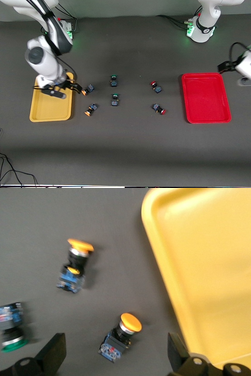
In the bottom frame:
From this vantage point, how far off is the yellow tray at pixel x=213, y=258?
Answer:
Approximately 28.0 centimeters.
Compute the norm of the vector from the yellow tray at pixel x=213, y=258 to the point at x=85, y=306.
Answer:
Approximately 22.9 centimeters.
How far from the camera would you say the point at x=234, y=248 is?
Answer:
Approximately 27.6 centimeters.
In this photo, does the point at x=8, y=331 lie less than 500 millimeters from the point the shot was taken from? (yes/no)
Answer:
Yes.
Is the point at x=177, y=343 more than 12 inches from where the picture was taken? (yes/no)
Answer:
No.
